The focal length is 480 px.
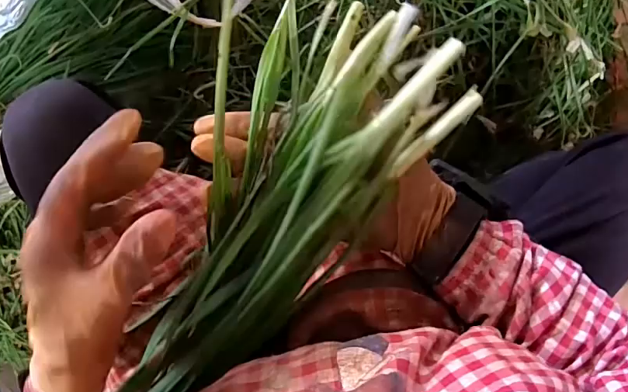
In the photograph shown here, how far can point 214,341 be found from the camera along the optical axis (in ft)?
0.955

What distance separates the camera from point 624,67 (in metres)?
0.796

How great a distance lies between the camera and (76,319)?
0.703ft

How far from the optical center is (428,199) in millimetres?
301

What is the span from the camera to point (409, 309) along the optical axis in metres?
0.318

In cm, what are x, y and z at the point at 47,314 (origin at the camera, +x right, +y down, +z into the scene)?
(-13.9, 5.8, 21.7)

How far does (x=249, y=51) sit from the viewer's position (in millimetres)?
601

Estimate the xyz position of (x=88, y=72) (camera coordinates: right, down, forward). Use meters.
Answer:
(-0.284, -0.161, 0.551)

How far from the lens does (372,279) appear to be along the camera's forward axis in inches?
12.65

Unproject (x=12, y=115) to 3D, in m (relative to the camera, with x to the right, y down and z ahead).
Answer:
(-0.234, -0.068, 0.318)

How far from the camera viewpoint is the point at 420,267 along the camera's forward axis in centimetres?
31.0

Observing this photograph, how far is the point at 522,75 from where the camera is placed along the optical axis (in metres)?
0.567
